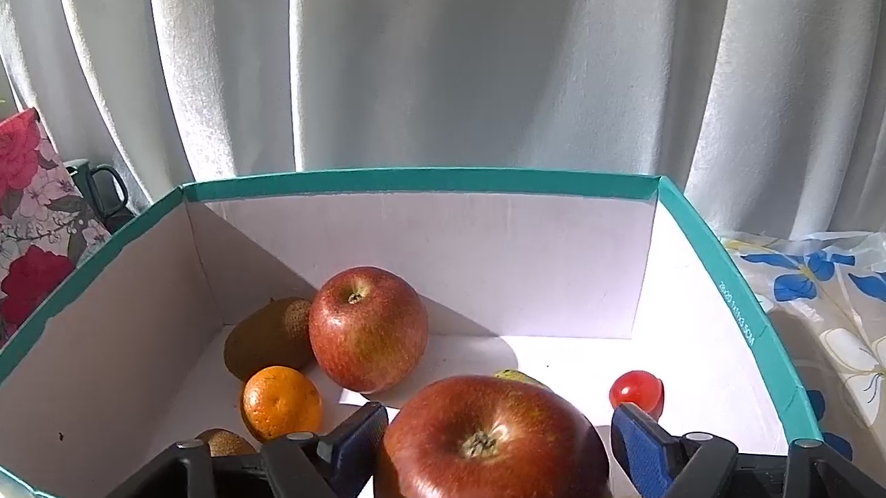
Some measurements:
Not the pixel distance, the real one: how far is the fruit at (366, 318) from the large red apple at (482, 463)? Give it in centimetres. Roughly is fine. 16 cm
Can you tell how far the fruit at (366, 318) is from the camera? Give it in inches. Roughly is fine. 9 in
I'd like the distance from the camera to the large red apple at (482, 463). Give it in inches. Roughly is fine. 4 in
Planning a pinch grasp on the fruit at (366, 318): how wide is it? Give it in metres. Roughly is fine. 0.06 m
